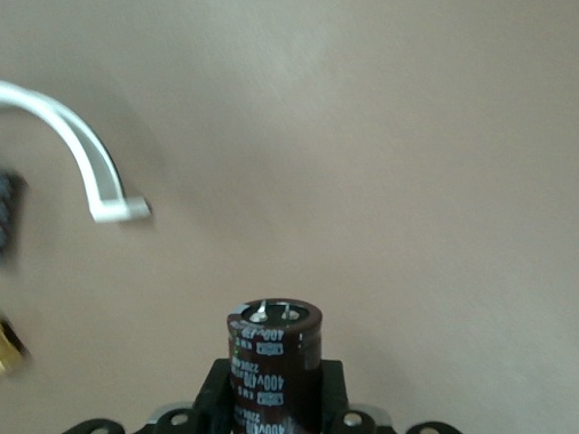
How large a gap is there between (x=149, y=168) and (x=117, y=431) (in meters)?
0.207

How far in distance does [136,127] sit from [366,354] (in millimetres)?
209

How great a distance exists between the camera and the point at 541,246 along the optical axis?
0.850 ft

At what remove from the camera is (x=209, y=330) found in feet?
0.966

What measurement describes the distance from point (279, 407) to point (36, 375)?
264 mm

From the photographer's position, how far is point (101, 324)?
306 millimetres

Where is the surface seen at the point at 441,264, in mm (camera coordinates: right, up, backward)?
(93, -29, -269)

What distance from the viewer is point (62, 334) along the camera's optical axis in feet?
1.019

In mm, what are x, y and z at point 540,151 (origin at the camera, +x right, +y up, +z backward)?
(148, 39, -256)

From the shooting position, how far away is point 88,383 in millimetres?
310

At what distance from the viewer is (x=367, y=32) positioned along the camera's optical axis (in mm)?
266

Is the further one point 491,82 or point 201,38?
point 201,38

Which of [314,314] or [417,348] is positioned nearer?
[314,314]

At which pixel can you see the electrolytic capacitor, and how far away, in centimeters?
[274,383], 12.8 centimeters

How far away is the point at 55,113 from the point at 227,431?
224 mm

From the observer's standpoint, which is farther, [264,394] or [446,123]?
[446,123]

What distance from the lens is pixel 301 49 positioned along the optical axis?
27.3 cm

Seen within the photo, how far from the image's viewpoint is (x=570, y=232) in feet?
0.840
